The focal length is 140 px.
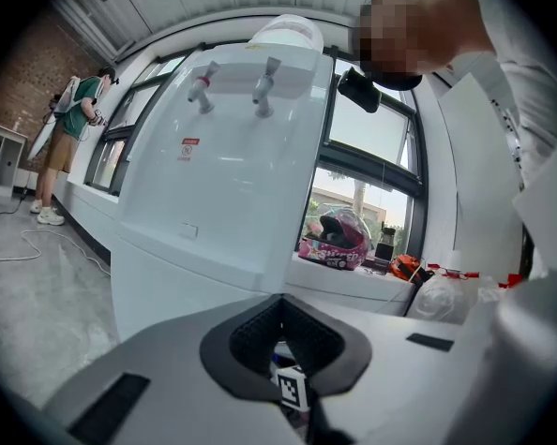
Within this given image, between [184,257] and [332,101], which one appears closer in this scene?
[184,257]

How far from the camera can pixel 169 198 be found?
0.609 feet

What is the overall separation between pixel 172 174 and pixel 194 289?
174 millimetres

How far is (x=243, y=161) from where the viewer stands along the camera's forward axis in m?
0.186

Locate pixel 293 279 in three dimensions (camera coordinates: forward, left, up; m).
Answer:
(0.506, -0.058, -0.216)

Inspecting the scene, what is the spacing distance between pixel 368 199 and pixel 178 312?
3.719 ft

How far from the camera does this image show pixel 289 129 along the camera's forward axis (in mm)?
187

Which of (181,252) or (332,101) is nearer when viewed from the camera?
(181,252)

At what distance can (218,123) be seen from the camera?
0.193 meters

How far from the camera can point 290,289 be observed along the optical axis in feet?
1.654

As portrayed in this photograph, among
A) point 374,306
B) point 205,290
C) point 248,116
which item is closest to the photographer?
point 205,290

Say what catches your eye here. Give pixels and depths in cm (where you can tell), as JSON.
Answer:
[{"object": "person", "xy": [67, 128]}, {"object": "dispenser", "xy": [218, 194], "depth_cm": 18.4}]

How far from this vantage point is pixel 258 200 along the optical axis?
180 mm

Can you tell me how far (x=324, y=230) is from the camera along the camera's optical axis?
2.300 ft

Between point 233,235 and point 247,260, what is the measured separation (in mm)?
37

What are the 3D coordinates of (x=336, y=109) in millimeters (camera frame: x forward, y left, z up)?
(961, -479, 966)

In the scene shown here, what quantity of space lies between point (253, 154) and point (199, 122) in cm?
12.6

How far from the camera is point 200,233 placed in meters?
0.180
